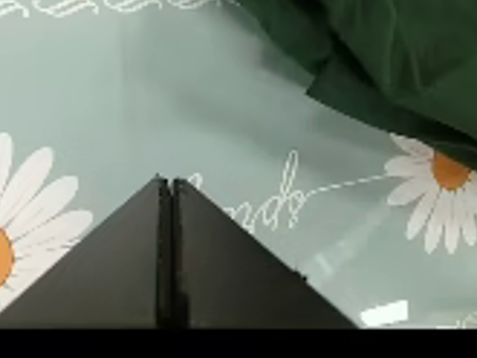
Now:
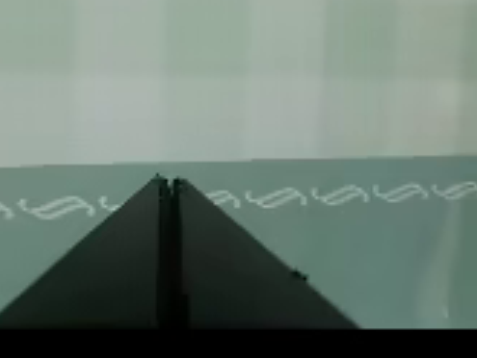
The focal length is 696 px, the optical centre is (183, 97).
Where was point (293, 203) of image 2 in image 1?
[90, 12]
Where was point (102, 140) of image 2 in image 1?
out of view
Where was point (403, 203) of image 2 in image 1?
[202, 11]
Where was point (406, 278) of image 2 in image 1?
[217, 88]
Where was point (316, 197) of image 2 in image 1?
[113, 6]
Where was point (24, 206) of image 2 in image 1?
out of view
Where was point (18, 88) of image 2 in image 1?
out of view
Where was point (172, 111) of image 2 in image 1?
out of view
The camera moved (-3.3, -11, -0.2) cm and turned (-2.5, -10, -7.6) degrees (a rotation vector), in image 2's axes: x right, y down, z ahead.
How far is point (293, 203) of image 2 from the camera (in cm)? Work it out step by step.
Same point in image 1: (90, 12)
Lens distortion: small
With the camera's turn undone = (90, 12) rotated by (2.5, 10, 7.6) degrees = (226, -22)
Parallax in y = -22 − 203 = -225 px
Pixels from centre = -22 − 97 = -119 px
Depth = (focal length × move down − pixels from centre × move ahead) ÷ parallax = (696 × (-11) − (-119) × (-0.2)) ÷ (-225) = (-7656 − 23.8) ÷ (-225) = -7679.8 ÷ (-225) = 34.1 cm
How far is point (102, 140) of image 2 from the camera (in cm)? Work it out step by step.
Same point in image 1: out of view, so can't triangulate
Depth by eye ≈ 30.8 cm
